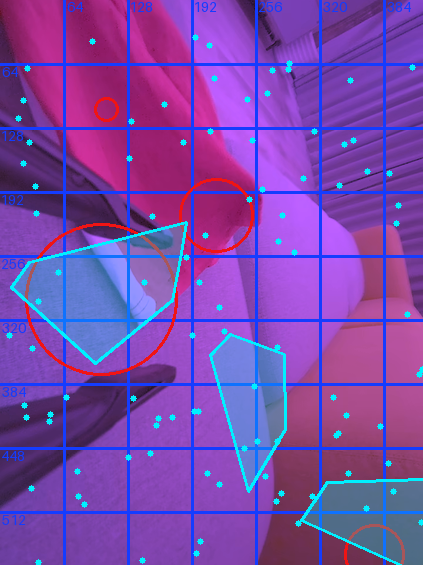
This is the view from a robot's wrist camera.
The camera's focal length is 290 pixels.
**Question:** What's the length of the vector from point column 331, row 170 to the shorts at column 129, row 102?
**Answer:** The distance from point column 331, row 170 to the shorts at column 129, row 102 is 368.1 cm.

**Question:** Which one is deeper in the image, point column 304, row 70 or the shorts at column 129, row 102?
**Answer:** Of the shorts at column 129, row 102 and point column 304, row 70, the camera is farther from point column 304, row 70.

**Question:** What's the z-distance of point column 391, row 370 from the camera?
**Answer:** The depth of point column 391, row 370 is 74.1 cm.

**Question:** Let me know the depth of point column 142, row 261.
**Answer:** Point column 142, row 261 lies at roughly 21.4 cm from the camera.

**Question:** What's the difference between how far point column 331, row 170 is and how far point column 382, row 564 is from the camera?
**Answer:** Depth-wise, point column 331, row 170 exceeds point column 382, row 564 by 299.5 cm.

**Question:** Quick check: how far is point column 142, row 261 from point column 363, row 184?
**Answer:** As the crow flies, point column 142, row 261 to point column 363, row 184 is 361.3 cm.

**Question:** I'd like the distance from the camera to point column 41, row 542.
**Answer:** The picture puts point column 41, row 542 at a depth of 12.9 cm.

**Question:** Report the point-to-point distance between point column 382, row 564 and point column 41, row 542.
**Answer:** The actual distance between point column 382, row 564 and point column 41, row 542 is close to 53.1 cm.

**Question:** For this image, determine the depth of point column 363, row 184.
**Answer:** The distance between the lens and point column 363, row 184 is 325.7 cm.

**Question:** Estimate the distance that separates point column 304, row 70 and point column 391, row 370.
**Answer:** Measured point to point, point column 304, row 70 and point column 391, row 370 are 377.3 cm apart.

